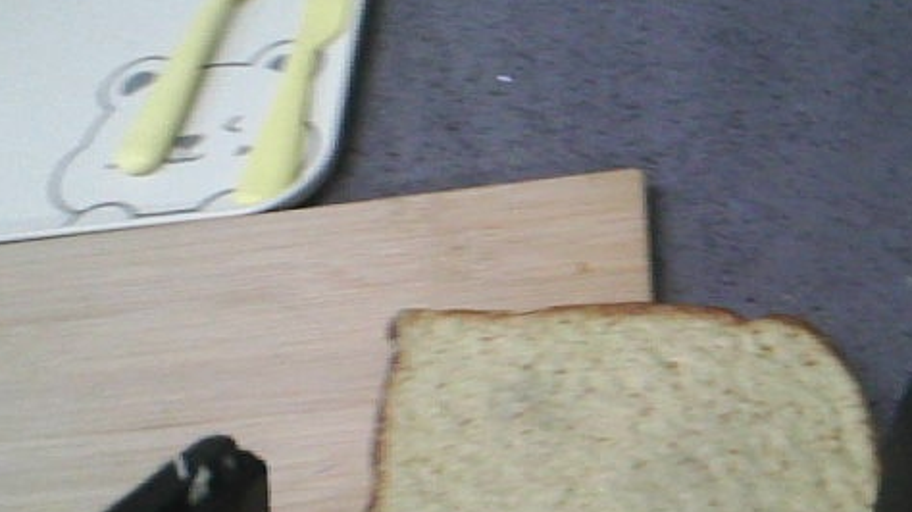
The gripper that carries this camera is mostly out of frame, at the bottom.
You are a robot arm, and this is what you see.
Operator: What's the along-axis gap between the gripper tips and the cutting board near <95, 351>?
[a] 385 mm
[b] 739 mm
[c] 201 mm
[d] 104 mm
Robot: c
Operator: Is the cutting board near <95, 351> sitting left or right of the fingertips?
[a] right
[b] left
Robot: b
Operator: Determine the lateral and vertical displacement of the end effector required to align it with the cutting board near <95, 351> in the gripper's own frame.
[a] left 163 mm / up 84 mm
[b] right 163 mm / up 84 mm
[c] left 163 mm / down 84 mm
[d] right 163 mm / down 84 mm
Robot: c
